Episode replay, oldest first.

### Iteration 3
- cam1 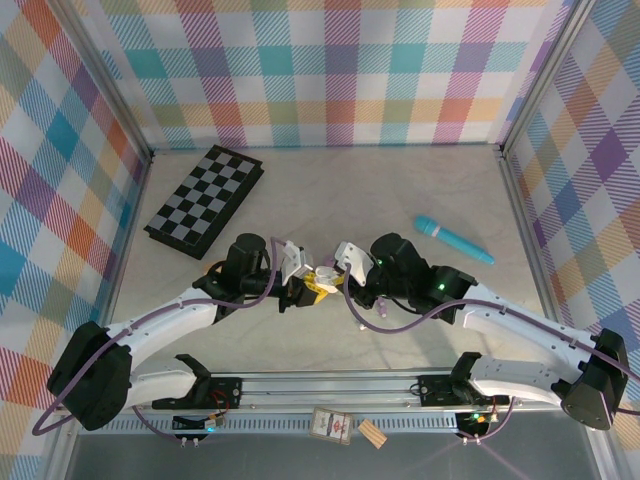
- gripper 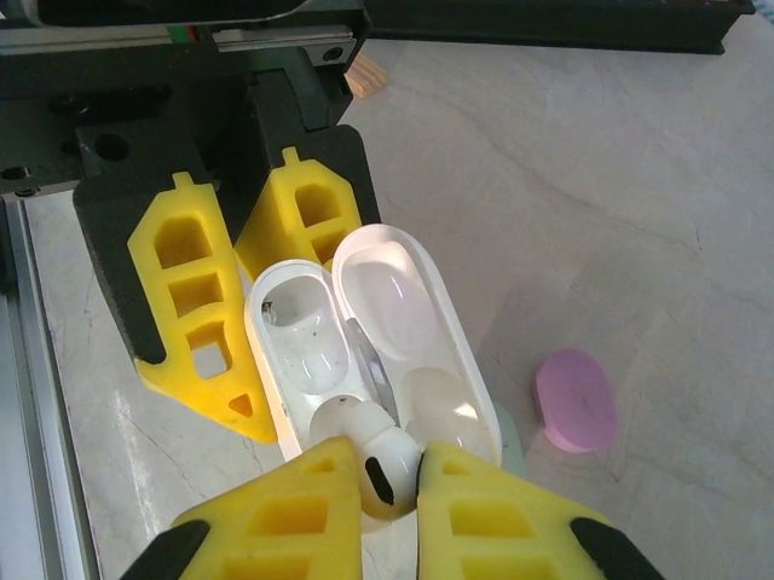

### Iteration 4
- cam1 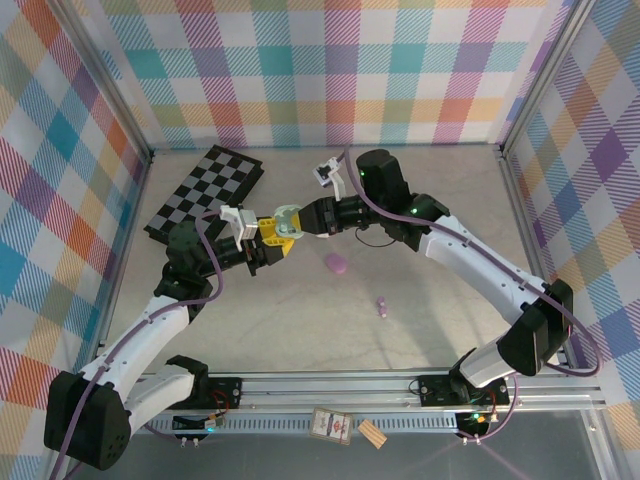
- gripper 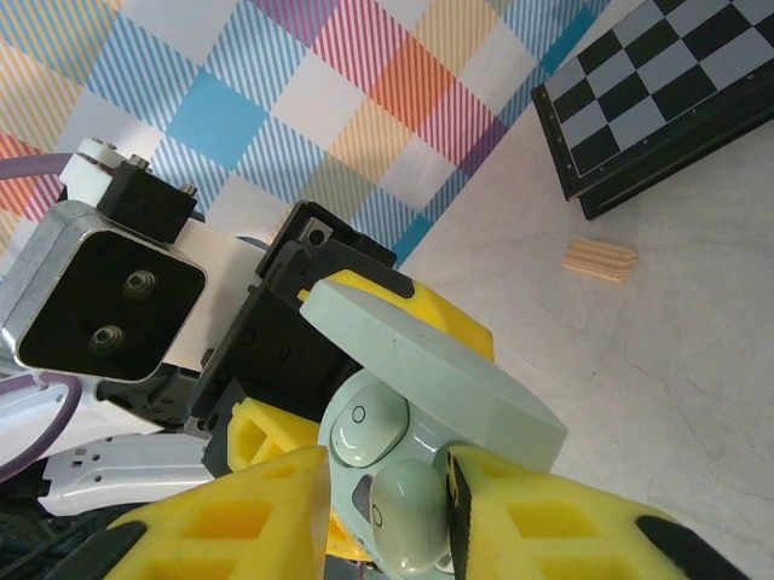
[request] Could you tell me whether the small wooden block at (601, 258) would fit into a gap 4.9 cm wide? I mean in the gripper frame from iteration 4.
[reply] Yes.
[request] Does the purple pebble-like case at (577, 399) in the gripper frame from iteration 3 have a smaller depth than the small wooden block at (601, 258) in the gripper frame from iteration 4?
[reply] Yes.
